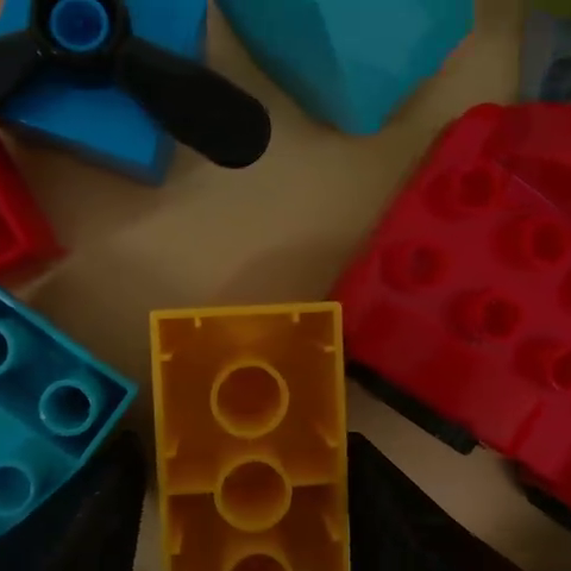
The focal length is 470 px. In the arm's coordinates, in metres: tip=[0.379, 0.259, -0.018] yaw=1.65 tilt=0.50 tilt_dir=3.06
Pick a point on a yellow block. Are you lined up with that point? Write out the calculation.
Yellow block: at (250, 345)
Going straight down, the gripper lands at: (239, 458)
Error right in the picture ≈ 0.001 m
Error up in the picture ≈ 0.024 m
Picture right, in the arm's axes = (cos(yaw), sin(yaw)) = (cos(1.65), sin(1.65)) = (-0.079, 0.997)
Picture up, in the arm's axes = (-sin(yaw), cos(yaw)) = (-0.997, -0.079)
Move = error right · picture right + error up · picture up = 0.001 · (-0.079, 0.997) + 0.024 · (-0.997, -0.079) = (-0.024, -0.001) m
New position = tip + move = (0.379, 0.259) + (-0.024, -0.001) = (0.355, 0.258) m
Length of the move = √((-0.024)² + (-0.001)²) = 0.024 m
Lined up (within 0.02 m)? 0.024 ≥ 0.02, so no
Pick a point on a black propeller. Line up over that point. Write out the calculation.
Black propeller: at (193, 100)
Going straight down, the gripper lands at: (239, 458)
Error right in the picture ≈ -0.008 m
Error up in the picture ≈ 0.065 m
Picture right, in the arm's axes = (cos(yaw), sin(yaw)) = (cos(1.65), sin(1.65)) = (-0.079, 0.997)
Picture up, in the arm's axes = (-sin(yaw), cos(yaw)) = (-0.997, -0.079)
Move = error right · picture right + error up · picture up = -0.008 · (-0.079, 0.997) + 0.065 · (-0.997, -0.079) = (-0.064, -0.013) m
New position = tip + move = (0.379, 0.259) + (-0.064, -0.013) = (0.315, 0.246) m
Length of the move = √((-0.064)² + (-0.013)²) = 0.065 m
Already lined up (within 0.02 m)? 0.065 ≥ 0.02, so no
